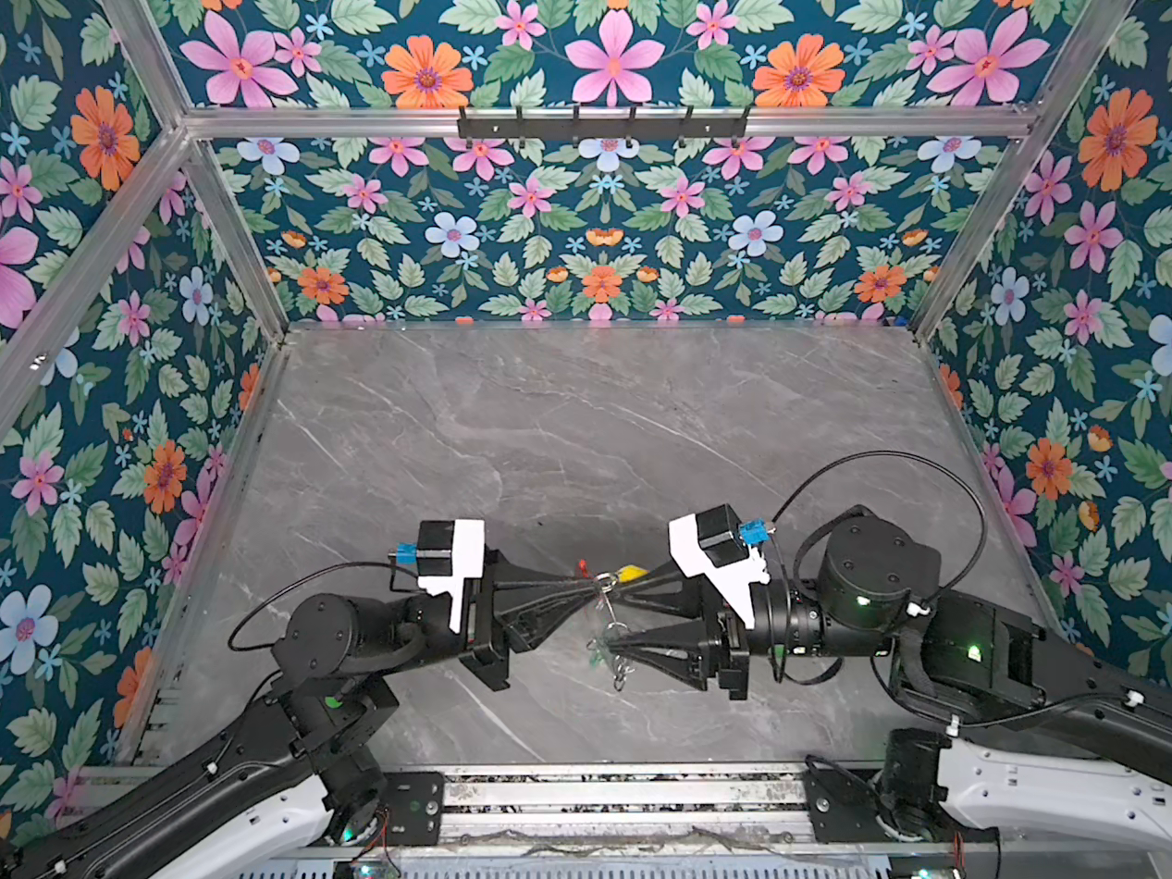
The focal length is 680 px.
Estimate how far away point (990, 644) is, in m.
0.47
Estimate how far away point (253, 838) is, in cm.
57.7
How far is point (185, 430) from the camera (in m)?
1.01
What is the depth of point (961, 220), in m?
1.10
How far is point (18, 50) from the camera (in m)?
0.70
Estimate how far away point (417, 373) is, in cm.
116.4
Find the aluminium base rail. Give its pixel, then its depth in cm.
(541, 812), 76.9 cm
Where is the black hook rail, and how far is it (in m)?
(578, 127), 0.945 m
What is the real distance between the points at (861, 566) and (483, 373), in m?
0.81
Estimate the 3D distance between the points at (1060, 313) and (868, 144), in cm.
35.5
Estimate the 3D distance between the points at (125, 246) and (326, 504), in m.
0.43
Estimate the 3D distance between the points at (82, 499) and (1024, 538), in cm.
127.8
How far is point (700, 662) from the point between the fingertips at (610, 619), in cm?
7.5
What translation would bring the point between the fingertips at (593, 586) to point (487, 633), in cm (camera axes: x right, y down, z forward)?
-7.9, 2.6, -2.9
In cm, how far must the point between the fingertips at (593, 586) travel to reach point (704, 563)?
10.1
